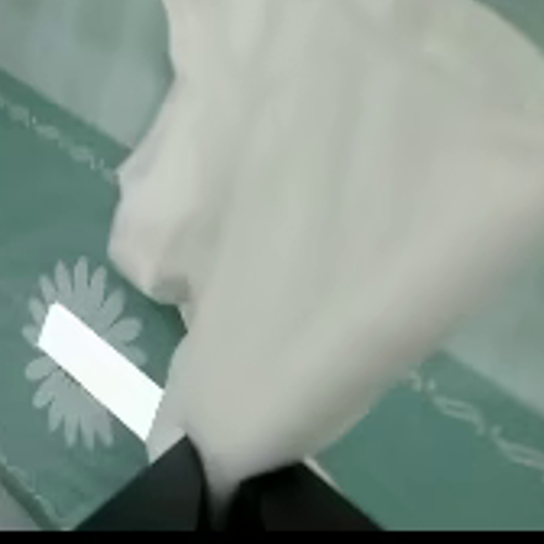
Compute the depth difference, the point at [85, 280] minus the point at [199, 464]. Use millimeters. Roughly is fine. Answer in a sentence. With the point at [199, 464] set to zero depth, the point at [85, 280] sits at 351mm.
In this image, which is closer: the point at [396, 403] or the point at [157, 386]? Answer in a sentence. In the comparison between the point at [396, 403] and the point at [157, 386], the closer to the camera is the point at [396, 403].
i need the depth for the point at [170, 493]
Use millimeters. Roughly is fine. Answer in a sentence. The z-distance from the camera to the point at [170, 493] is 144mm.
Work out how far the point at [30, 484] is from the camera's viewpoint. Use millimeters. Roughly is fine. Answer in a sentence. The z-distance from the camera to the point at [30, 484] is 590mm.
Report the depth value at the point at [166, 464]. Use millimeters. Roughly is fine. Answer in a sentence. The distance from the camera to the point at [166, 464] comes out to 161mm.
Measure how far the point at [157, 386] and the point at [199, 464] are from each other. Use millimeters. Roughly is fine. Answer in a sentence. The Euclidean distance from the point at [157, 386] to the point at [199, 464] measures 330mm.
